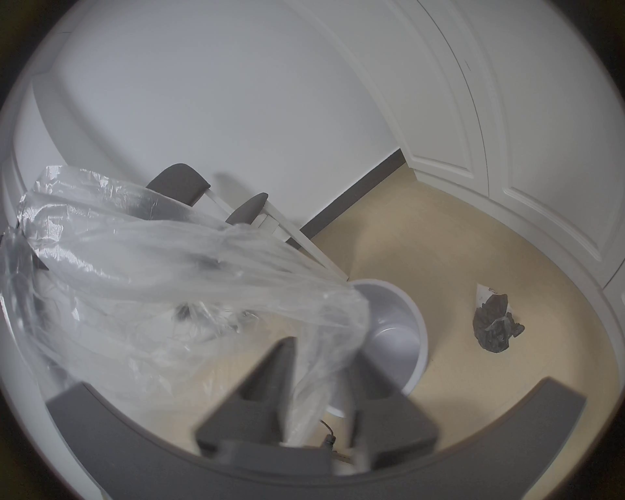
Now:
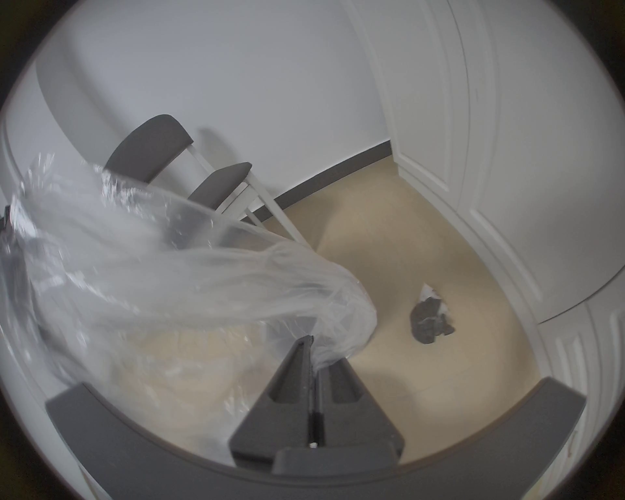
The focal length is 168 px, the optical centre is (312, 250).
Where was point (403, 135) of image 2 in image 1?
[410, 136]
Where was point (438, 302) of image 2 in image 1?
[505, 298]
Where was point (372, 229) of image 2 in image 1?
[405, 239]
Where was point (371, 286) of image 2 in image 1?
[418, 301]
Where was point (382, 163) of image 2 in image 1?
[398, 173]
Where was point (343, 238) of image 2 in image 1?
[376, 257]
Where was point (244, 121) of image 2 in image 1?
[256, 160]
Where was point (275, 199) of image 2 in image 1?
[301, 230]
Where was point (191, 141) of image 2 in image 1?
[208, 185]
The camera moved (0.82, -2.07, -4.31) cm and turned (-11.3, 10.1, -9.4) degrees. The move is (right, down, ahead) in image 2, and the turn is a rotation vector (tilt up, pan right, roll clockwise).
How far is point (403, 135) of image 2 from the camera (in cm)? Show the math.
Same point in image 1: (410, 136)
Lens distortion: too large to triangulate
Depth: about 49.6 cm
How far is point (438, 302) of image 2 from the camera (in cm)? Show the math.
Same point in image 1: (505, 298)
Lens distortion: too large to triangulate
Depth: about 27.5 cm
